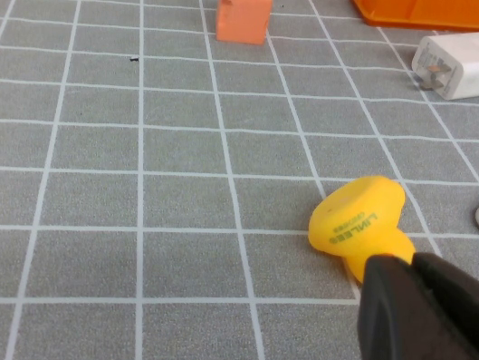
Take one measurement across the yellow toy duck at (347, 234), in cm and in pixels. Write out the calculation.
Actual span ~ 4.1 cm
Opposite edges: (314, 248), (400, 214)
Span in the image = sqrt((400 - 314)**2 + (248 - 214)**2) = 92 px
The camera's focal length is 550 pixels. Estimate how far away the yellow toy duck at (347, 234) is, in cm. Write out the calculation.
Depth = focal length * actual span / span in the image = 550 * 4.1 / 92 = 24.5 cm
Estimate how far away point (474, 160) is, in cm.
33.5
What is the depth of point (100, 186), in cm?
28.7
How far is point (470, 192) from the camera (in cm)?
31.2
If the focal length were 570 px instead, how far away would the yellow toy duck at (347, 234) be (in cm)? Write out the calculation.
Depth = focal length * actual span / span in the image = 570 * 4.1 / 92 = 25.4 cm
